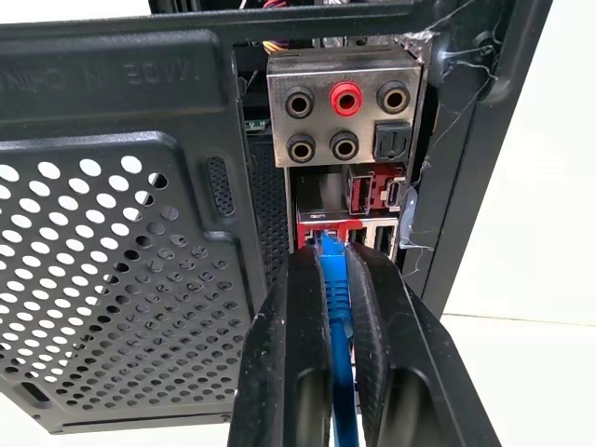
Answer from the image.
Roughly how far is the point at (305, 170) from the point at (28, 209) in the actual scene?
[A] 4.0 cm
[B] 8.5 cm
[C] 5.8 cm
[D] 2.7 cm
[B]
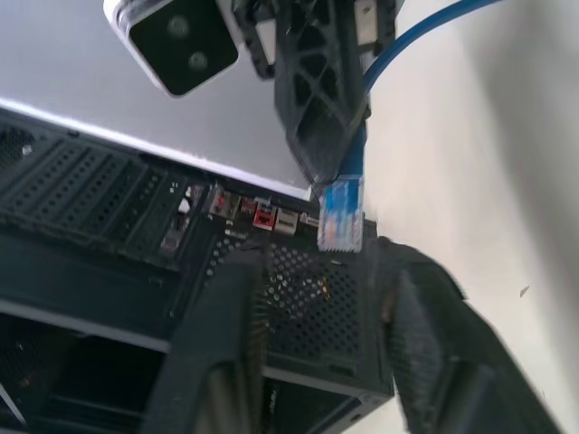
Roughly how far is the point at (368, 32) from the point at (359, 276) in the actual scene?
[A] 39.4 cm
[B] 24.5 cm
[C] 101.8 cm
[D] 63.3 cm
[B]
